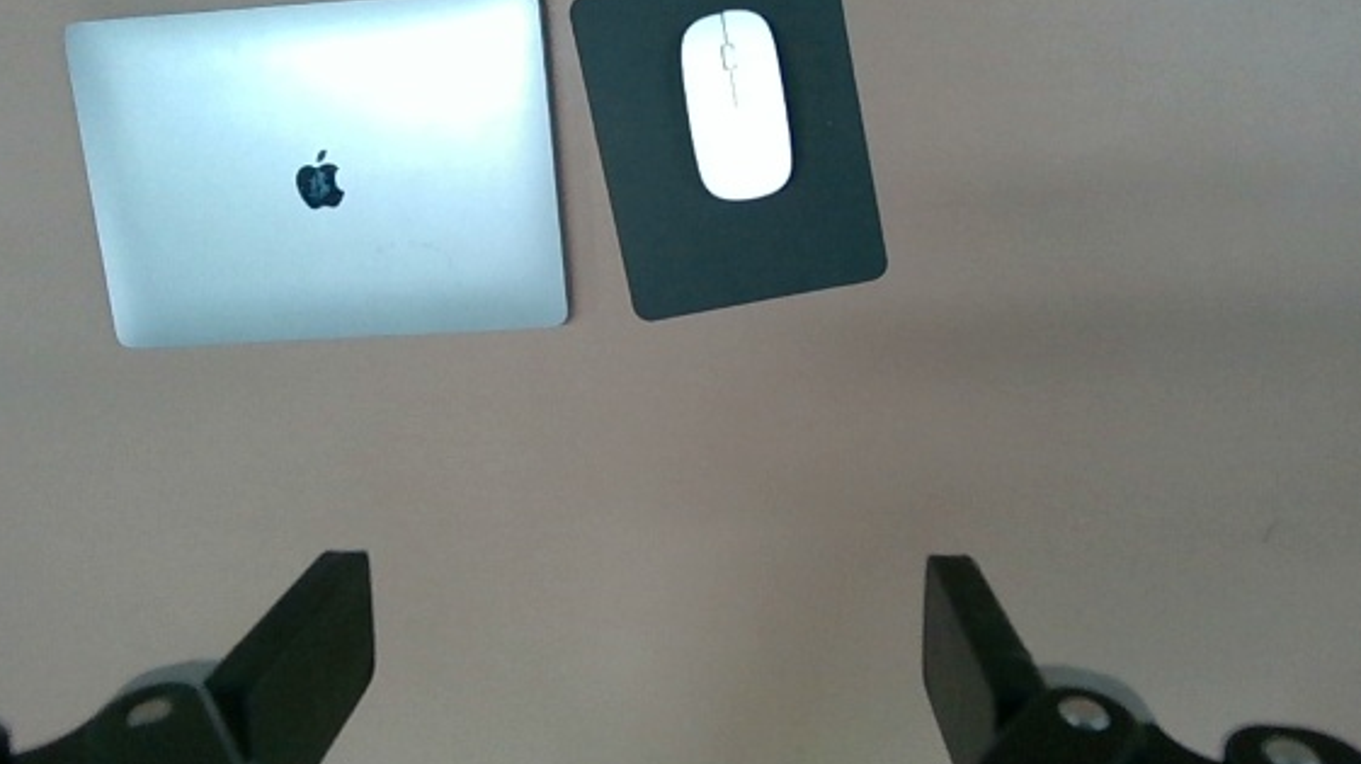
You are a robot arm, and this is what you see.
To describe the laptop compared to the mouse in real life, which word is accurate, smaller or bigger?
Answer: bigger
If a text caption were centered exactly between the laptop and the mouse, on which side of the caption would the mouse be: left or right?
Answer: right
Which piece, left or right, would the laptop land in if the picture were sliced top to bottom at a point between the laptop and the mouse?
Answer: left
In a smallest-to-largest lineup, would putting the laptop before the mouse be a mistake?
Answer: yes
